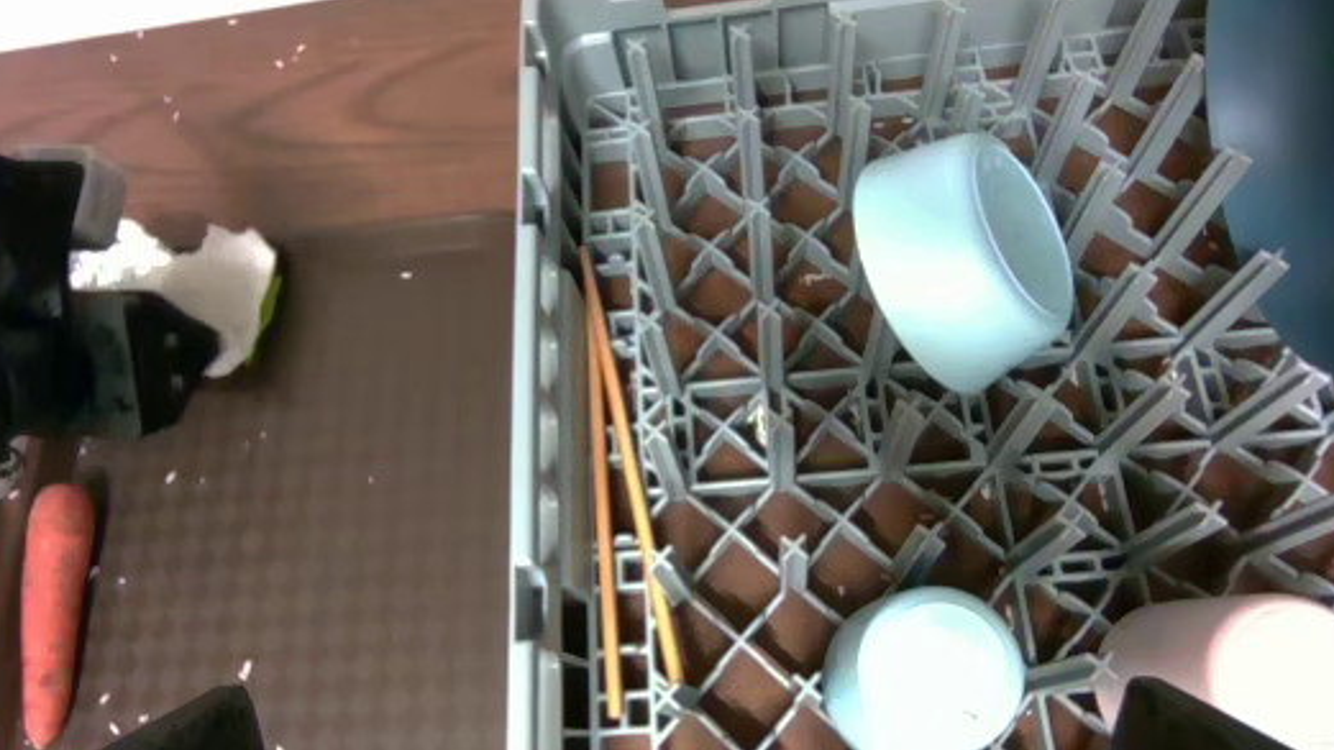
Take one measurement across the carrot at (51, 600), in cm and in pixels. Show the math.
Actual size ≈ 13.4 cm
Endpoints: (34, 745), (66, 484)
Apparent size = sqrt((66 - 34)^2 + (745 - 484)^2) = 263 px
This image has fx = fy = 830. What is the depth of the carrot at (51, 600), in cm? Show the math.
Depth = focal length * actual size / apparent size = 830 * 13.4 / 263 = 42.3 cm
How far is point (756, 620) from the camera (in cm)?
40.0
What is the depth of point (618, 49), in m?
0.479
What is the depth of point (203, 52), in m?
0.582
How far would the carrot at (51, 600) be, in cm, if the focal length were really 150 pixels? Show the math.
Depth = focal length * actual size / apparent size = 150 * 13.4 / 263 = 7.6 cm
